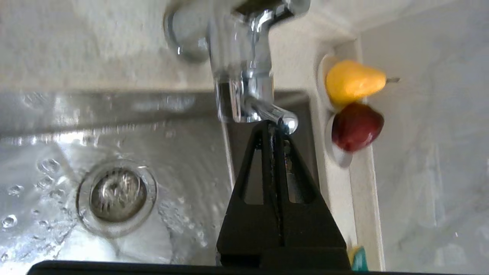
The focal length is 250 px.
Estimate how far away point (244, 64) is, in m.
0.20
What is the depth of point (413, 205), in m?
0.47
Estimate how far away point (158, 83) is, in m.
0.22
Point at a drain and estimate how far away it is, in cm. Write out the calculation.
Position in the image: (116, 197)
Opposite edges: (102, 235), (130, 160)
Size in pixels = √((130 − 102)² + (235 − 160)²) = 80 px
Actual size ≈ 12.0 cm
Depth = focal length × actual size ÷ size in pixels = 250 × 12.0 ÷ 80 = 37.5 cm
